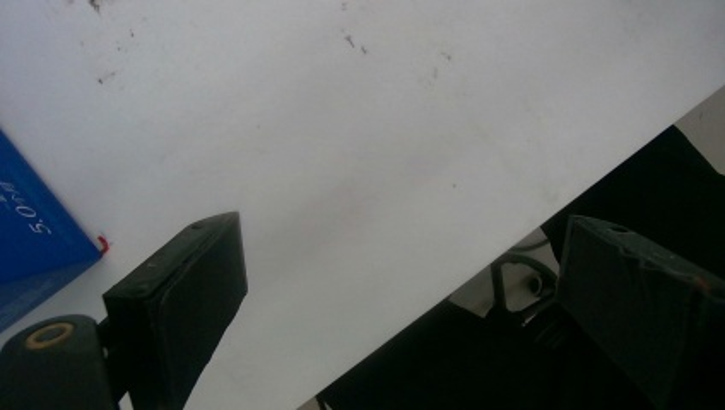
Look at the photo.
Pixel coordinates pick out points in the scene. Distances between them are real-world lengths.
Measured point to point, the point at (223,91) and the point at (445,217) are 6.0 inches apart.
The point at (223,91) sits 8.4 inches from the camera.
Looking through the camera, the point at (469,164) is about 9.0 inches away.
